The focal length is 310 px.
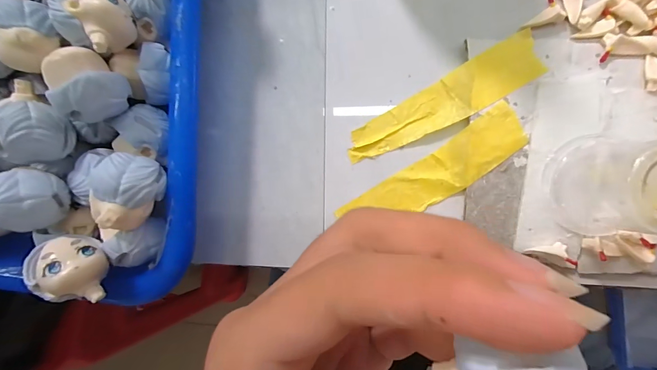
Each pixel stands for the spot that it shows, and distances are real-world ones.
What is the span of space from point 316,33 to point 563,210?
12.6 cm

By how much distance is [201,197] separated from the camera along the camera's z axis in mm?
127

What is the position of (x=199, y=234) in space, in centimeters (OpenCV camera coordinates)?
(-5.2, 2.0, 12.6)

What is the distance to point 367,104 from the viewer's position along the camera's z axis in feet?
0.456

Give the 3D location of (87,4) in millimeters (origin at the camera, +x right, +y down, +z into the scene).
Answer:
(-81, -61, 106)

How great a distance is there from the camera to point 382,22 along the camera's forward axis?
0.138m

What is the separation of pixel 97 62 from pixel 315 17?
3.48 inches

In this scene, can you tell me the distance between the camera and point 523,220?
12.5cm

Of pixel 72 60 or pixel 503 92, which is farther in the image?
pixel 503 92

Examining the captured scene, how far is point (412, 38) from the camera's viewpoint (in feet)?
0.445

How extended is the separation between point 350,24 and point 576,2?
0.089m

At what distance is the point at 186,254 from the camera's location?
123mm

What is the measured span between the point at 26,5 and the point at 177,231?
0.094 meters

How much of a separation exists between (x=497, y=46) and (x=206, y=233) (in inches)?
5.52

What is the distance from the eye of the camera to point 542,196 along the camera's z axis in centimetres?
12.3

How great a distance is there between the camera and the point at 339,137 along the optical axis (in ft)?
0.464

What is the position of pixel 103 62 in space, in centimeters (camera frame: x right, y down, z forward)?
(-8.3, -4.5, 11.6)

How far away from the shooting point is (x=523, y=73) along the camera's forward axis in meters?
0.125

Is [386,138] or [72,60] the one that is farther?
[386,138]

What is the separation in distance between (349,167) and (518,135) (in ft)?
0.227

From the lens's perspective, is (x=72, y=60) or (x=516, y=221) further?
(x=516, y=221)
